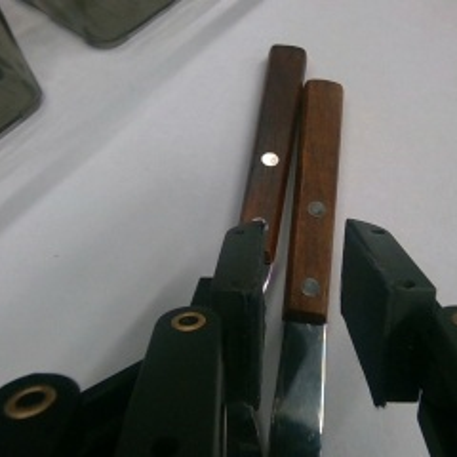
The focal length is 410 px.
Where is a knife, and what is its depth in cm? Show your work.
Location: (313, 208)
Edge pixels: (288, 267), (330, 270)
Apparent size = sqrt((330 - 288)**2 + (270 - 267)**2) = 42 px
Actual size ~ 1.3 cm
Depth = focal length * actual size / apparent size = 410 * 1.3 / 42 = 12.7 cm
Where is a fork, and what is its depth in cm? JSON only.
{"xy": [273, 143], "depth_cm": 15.0}
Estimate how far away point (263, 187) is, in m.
0.141
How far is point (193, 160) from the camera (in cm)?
15.5
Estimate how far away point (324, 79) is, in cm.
17.8
